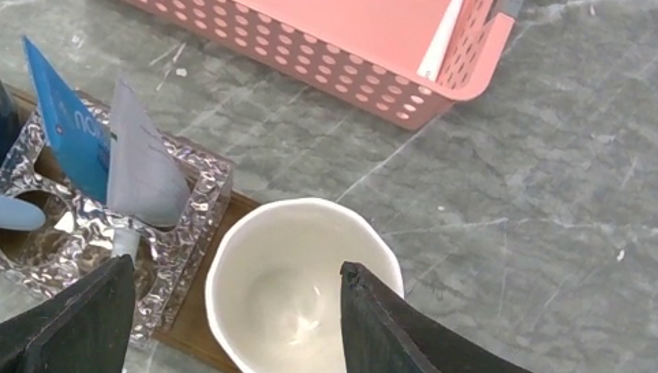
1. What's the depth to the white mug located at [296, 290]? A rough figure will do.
26cm
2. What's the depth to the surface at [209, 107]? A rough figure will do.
41cm
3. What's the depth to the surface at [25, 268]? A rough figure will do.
26cm
